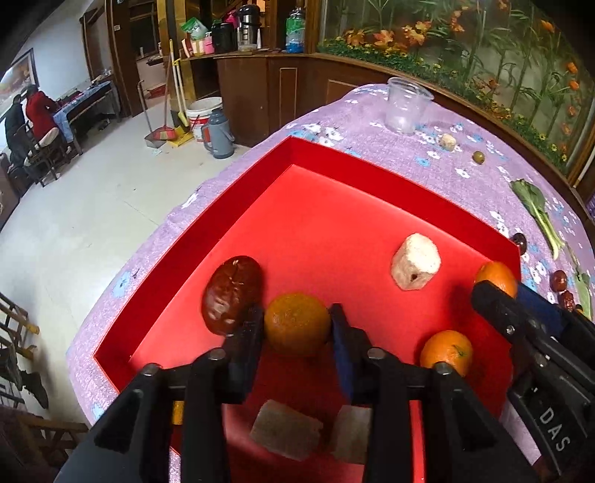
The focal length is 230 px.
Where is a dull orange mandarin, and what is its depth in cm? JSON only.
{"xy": [298, 323], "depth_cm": 10.0}
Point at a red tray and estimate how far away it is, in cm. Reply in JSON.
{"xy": [223, 208], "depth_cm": 15.6}
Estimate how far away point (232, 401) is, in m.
0.065
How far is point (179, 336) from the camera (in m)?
0.127
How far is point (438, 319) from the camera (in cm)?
13.6
